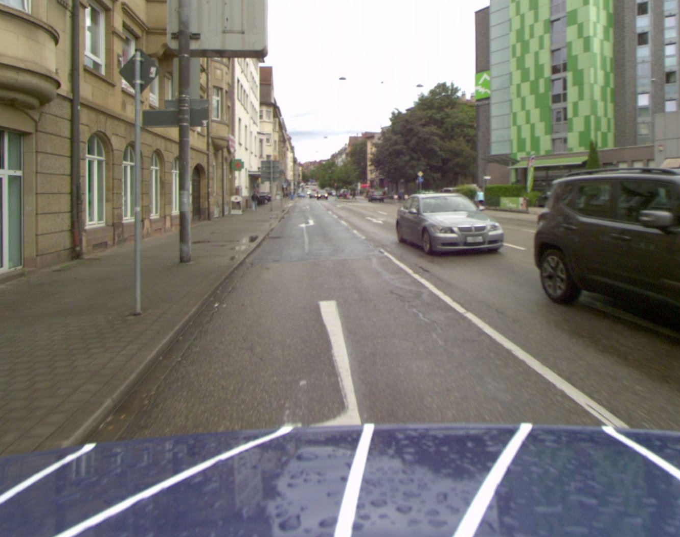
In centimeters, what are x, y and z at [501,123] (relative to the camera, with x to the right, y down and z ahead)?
(1618, -1432, 4348)

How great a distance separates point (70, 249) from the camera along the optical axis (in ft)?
33.6

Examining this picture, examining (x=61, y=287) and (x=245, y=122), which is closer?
(x=61, y=287)

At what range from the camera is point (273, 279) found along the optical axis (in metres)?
9.17

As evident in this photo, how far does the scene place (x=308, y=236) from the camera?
17.6 m

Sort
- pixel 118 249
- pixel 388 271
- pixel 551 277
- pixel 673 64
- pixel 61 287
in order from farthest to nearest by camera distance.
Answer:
pixel 673 64
pixel 118 249
pixel 388 271
pixel 61 287
pixel 551 277

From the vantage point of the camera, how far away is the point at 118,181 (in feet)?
41.2

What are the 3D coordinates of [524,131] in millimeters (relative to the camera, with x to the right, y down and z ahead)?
(17486, -12731, 40980)

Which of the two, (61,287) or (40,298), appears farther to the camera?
(61,287)

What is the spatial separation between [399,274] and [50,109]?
7538mm

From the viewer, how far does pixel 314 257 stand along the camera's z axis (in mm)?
12049

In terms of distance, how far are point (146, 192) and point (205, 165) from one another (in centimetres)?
845

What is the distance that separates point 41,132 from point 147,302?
14.5ft

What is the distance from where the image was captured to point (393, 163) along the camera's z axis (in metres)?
67.6

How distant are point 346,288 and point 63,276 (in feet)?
18.4

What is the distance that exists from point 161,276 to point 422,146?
204 feet

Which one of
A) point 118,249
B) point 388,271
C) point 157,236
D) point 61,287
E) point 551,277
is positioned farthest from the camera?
point 157,236

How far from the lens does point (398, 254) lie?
12.2m

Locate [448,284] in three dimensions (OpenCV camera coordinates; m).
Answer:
(1.97, 0.26, 8.32)

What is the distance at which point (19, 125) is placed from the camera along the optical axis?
831cm

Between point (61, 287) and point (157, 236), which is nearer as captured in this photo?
point (61, 287)

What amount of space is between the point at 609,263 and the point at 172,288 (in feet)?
21.8

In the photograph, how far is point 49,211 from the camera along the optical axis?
933 centimetres
